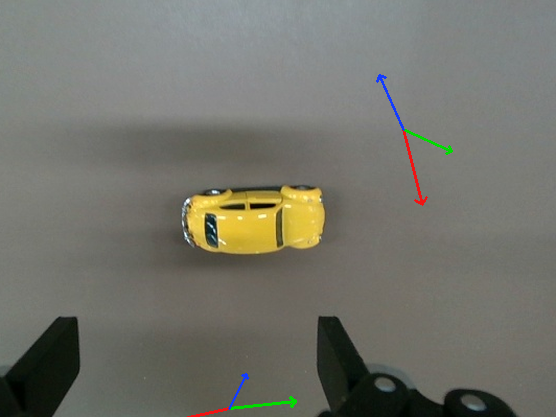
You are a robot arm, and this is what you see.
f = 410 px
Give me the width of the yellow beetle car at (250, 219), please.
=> 50 millimeters.
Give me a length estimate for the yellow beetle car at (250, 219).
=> 109 millimeters.
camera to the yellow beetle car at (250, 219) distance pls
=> 290 millimeters.
